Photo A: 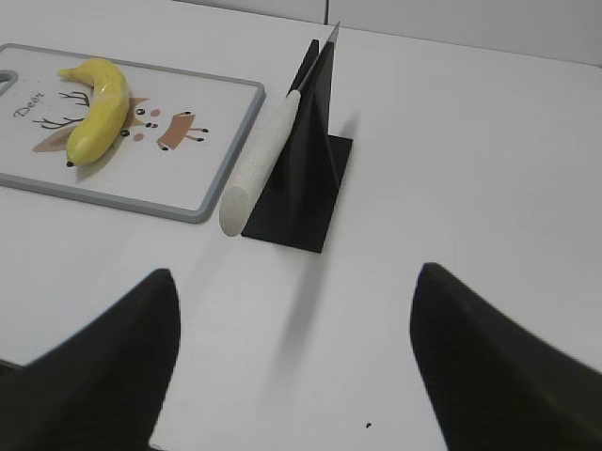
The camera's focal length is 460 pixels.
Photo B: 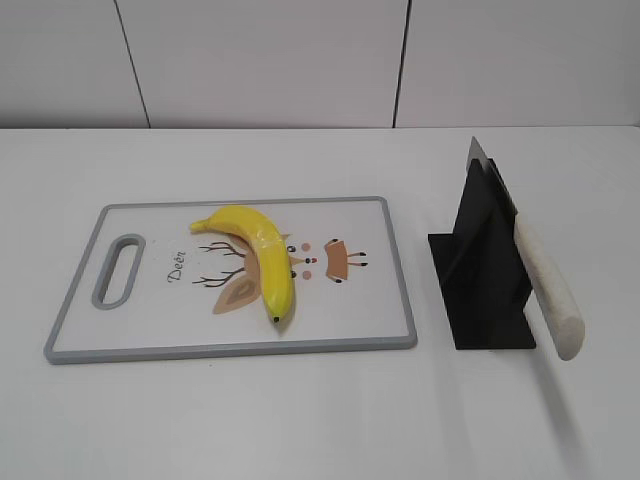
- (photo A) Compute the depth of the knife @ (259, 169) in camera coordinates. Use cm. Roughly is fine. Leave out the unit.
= 28
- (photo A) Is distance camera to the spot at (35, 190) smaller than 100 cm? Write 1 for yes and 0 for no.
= 1
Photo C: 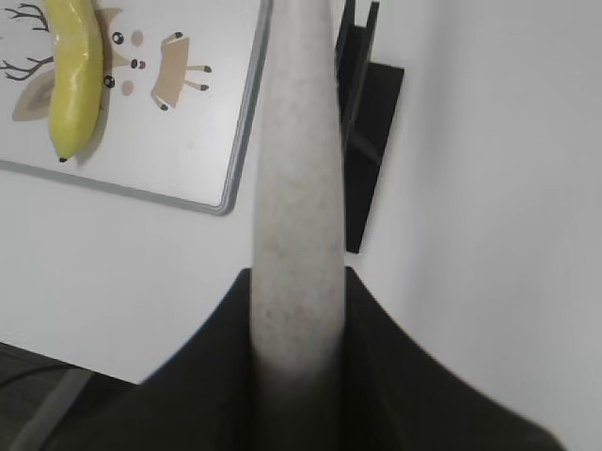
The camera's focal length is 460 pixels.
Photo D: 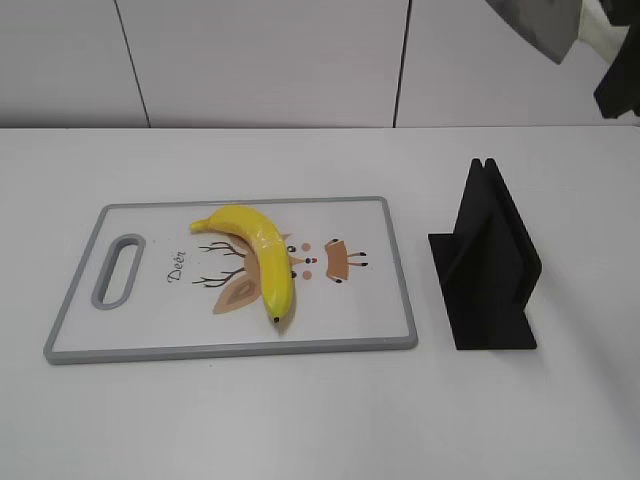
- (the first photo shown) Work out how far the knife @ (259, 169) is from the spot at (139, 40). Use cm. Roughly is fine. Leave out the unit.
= 45
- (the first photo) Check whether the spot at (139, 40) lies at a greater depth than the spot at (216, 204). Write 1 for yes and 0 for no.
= 1
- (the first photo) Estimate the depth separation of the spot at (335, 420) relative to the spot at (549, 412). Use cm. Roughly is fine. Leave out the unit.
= 27
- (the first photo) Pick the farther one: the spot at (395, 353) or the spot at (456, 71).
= spot at (456, 71)
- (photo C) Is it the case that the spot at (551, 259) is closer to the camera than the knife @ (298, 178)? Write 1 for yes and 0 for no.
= 0
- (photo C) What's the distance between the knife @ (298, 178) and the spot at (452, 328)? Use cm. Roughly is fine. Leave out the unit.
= 34
